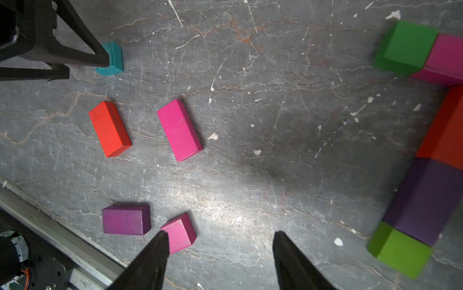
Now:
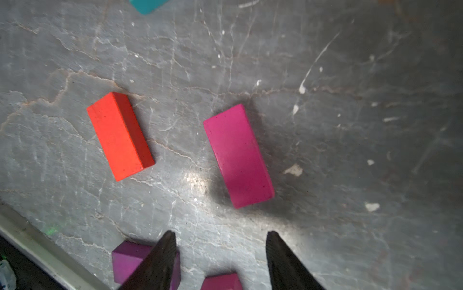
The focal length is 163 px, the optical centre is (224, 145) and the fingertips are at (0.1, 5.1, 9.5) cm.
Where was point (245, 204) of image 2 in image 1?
[183, 158]
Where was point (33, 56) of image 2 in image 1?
[54, 86]
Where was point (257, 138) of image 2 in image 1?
[190, 119]
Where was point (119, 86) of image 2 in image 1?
[110, 98]
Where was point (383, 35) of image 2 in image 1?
[247, 57]
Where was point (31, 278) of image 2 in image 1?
[41, 249]
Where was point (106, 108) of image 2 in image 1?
[101, 111]
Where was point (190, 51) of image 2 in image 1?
[151, 74]
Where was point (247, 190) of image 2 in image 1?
[183, 148]
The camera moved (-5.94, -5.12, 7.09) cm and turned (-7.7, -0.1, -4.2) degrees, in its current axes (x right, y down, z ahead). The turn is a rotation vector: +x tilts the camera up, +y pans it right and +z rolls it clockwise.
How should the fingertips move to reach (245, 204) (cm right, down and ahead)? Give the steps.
Same point in image 1: (183, 158)
Lens distortion: small
Without the rotation = (183, 158) rotated by (7.7, 0.1, 4.2) degrees = (183, 133)
Parallax in y = 133 - 204 = -71 px
Pixels from centre = 133 - 145 = -12 px
Depth = (focal length × move down - pixels from centre × move ahead) / parallax = (163 × (-5.12) - (-12) × 7.09) / (-71) = (-834.56 - (-85.08)) / (-71) = -749.48 / (-71) = 10.6 cm
Right of the camera ≈ 1.4 cm
Down from the camera ≈ 3.6 cm
Offset = (right, down, depth) - fingertips = (1.4, 3.6, 10.6) - (0.1, 5.1, 9.5) = (1.3, -1.5, 1.1) cm
Is that point where the fingertips would close? no
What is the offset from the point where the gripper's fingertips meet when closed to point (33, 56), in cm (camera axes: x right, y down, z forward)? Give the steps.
Same point in image 1: (54, 86)
Lens distortion: small, but non-square pixels can throw off triangulation
Depth by eye ≈ 15.4 cm
Right of the camera ≈ -18.2 cm
Down from the camera ≈ -7.8 cm
Offset = (right, down, depth) - fingertips = (-18.2, -7.8, 15.4) - (0.1, 5.1, 9.5) = (-18.3, -12.9, 5.9) cm
Is that point where the fingertips would close? no
